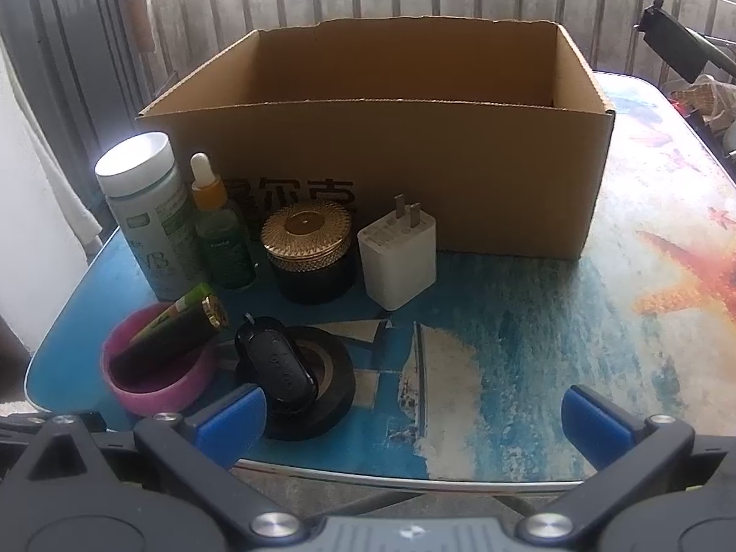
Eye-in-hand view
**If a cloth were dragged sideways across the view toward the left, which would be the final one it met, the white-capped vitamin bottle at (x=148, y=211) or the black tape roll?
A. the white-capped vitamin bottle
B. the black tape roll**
A

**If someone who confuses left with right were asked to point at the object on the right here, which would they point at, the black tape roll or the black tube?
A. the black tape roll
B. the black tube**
B

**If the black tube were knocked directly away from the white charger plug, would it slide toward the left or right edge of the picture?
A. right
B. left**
B

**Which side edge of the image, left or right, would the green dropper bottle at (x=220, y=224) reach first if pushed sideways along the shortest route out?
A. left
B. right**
A

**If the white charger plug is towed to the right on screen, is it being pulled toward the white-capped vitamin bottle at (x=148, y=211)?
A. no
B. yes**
A

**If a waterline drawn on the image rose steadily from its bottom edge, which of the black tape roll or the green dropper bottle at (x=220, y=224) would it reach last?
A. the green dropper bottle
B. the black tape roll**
A

